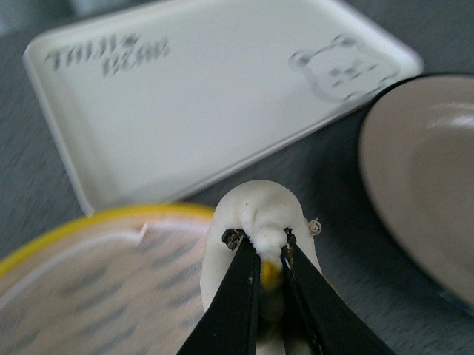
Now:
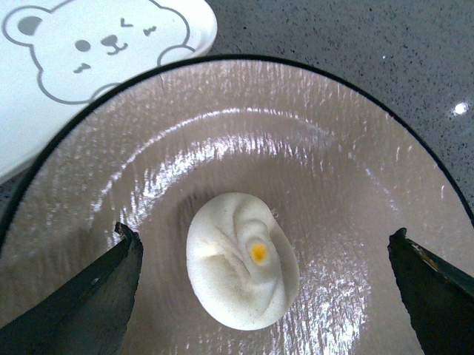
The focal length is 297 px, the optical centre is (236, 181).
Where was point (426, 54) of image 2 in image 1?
out of view
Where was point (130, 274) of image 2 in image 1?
on the gripper
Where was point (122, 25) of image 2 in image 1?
[356, 62]
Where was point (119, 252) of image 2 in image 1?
on the gripper
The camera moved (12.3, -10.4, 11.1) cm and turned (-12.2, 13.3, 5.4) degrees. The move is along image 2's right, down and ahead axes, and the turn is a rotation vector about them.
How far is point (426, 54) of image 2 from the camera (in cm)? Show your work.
Same point in image 1: out of view, so can't triangulate
Depth by eye ≈ 24.6 cm
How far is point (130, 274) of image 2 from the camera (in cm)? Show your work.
Same point in image 1: it moves with the camera, so can't triangulate
Depth by eye ≈ 8.9 cm
